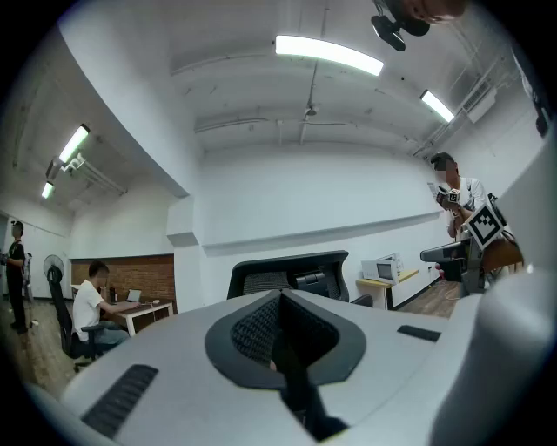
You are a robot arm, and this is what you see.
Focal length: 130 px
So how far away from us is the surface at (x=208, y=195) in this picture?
The depth is 179.5 cm.
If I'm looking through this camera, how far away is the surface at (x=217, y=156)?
Roughly 203.2 cm.
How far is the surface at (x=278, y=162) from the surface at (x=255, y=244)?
Somewhere around 133.7 cm.
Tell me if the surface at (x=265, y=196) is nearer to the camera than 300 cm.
Yes.
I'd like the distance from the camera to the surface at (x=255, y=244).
The camera is 177.5 cm from the surface at (x=255, y=244).
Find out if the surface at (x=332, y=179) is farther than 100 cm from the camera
Yes.
